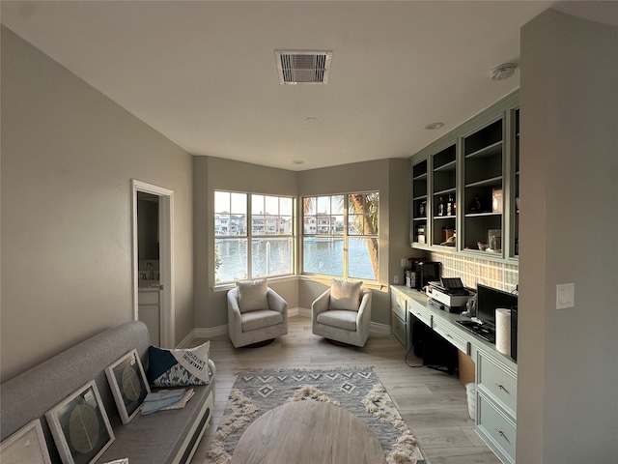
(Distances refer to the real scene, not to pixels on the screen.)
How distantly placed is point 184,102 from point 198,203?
1967 millimetres

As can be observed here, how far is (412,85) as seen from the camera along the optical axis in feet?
6.56

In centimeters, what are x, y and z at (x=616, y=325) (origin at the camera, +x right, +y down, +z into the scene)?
(164, 50, 144)

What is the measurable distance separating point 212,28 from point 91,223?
1.61 meters

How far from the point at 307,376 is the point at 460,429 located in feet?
4.77

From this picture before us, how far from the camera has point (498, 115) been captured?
87.6 inches

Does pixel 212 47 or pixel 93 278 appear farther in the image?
pixel 93 278

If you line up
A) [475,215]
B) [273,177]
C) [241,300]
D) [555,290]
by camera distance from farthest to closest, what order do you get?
[273,177]
[241,300]
[475,215]
[555,290]

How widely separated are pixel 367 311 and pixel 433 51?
2.93 m

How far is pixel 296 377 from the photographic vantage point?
294cm

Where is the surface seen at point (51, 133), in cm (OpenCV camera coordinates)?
(-159, -60, 167)

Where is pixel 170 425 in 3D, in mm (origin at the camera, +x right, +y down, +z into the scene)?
(-865, 1208, 1693)

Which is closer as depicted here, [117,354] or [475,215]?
[117,354]

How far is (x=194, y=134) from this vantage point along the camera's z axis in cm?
307

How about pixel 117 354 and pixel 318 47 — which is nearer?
pixel 318 47

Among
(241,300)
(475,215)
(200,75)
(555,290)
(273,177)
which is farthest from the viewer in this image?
(273,177)

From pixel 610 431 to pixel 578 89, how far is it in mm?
1811

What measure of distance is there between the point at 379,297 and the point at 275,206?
7.71ft

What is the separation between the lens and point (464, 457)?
75.5 inches

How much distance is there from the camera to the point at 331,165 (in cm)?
464

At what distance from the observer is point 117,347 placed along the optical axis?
191 cm

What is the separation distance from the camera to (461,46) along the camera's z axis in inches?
61.7

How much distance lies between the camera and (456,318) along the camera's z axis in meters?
2.61
